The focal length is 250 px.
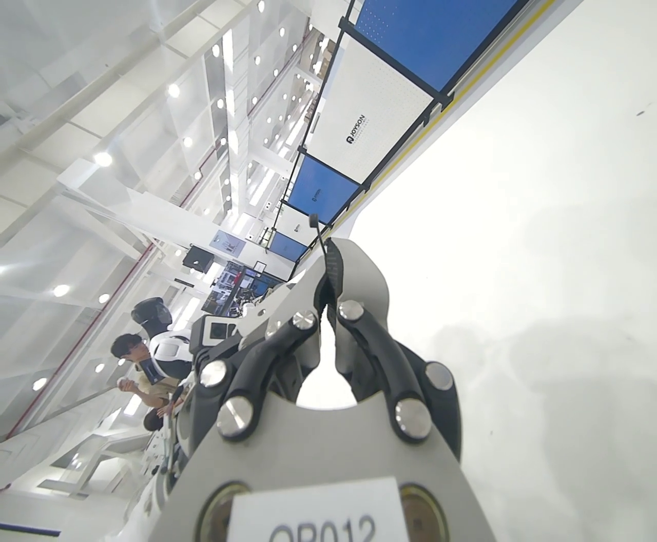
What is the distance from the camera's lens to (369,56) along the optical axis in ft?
6.452

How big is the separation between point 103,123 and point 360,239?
5.196 m

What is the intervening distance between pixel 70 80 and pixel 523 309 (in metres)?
5.865

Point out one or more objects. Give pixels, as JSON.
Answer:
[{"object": "zip tie", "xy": [319, 231]}]

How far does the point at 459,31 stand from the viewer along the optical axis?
1662 mm

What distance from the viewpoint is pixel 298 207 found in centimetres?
400.5

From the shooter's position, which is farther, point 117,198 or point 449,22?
point 117,198

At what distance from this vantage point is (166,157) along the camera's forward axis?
15.528 ft

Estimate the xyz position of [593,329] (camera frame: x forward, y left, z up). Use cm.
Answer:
(13.2, -14.8, -4.1)

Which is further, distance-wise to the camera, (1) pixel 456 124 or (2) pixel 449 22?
(2) pixel 449 22

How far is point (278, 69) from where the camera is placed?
232.24 inches

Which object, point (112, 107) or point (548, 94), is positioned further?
point (112, 107)

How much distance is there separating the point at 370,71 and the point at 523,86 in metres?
2.304

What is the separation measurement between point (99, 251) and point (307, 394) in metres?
5.927

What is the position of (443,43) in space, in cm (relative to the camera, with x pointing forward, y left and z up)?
(174.9, -82.7, 162.1)

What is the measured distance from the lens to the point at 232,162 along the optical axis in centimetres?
596.8

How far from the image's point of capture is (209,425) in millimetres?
64

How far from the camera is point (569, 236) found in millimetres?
164
